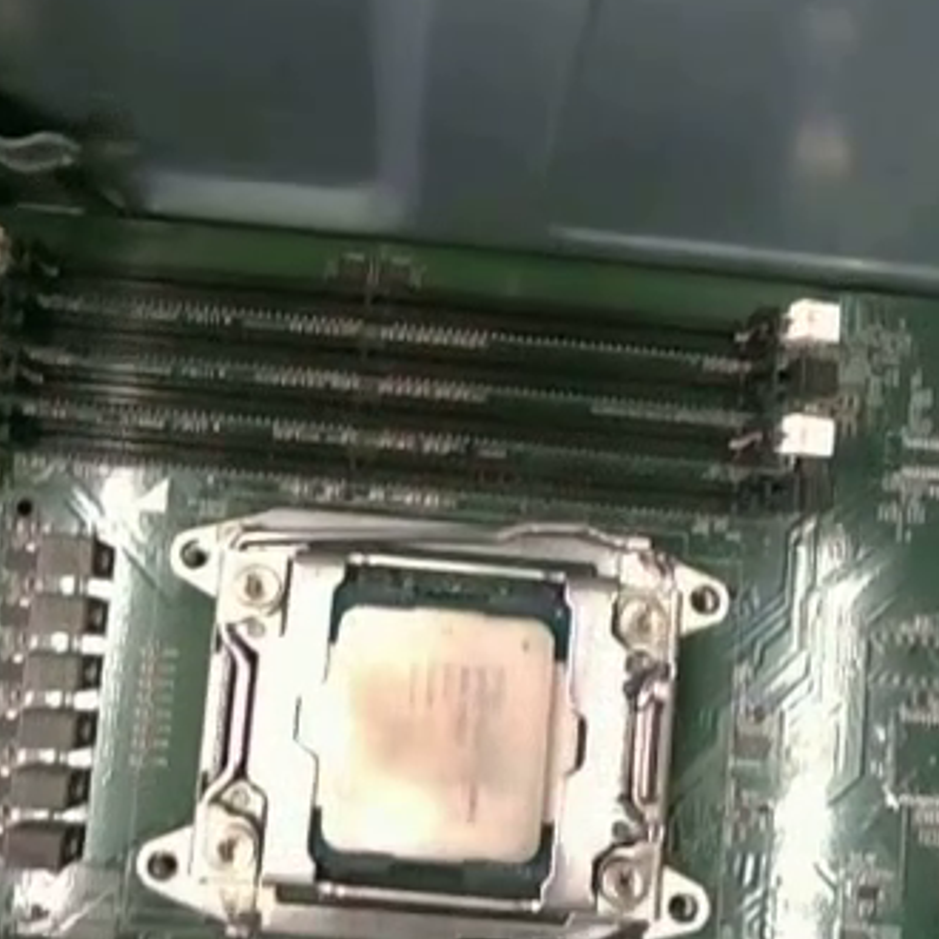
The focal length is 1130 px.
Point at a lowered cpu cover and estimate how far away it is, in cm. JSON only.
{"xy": [601, 732], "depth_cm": 20.0}
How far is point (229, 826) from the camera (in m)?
0.197
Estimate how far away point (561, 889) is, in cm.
19.8
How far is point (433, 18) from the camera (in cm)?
14.4
